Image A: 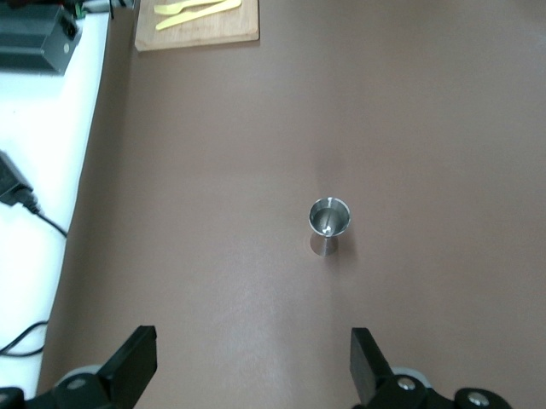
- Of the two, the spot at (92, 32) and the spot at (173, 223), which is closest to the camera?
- The spot at (173, 223).
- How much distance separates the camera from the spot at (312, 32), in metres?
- Approx. 0.633 m.
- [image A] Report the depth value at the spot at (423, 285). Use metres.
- Approx. 0.445 m.
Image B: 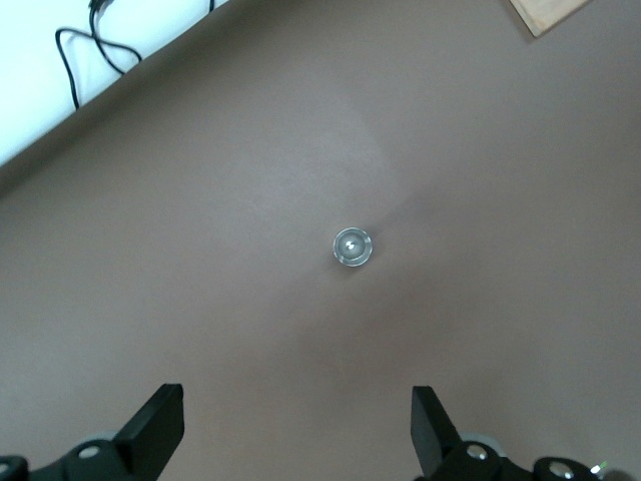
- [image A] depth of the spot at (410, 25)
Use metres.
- Approx. 0.622 m.
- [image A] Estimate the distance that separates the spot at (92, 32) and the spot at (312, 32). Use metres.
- Approx. 0.420 m.
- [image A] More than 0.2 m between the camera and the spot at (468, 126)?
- Yep.
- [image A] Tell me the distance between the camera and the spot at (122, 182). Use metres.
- Approx. 0.541 m.
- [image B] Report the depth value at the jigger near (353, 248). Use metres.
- Approx. 0.595 m.
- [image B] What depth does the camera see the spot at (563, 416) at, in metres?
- Approx. 0.614 m.
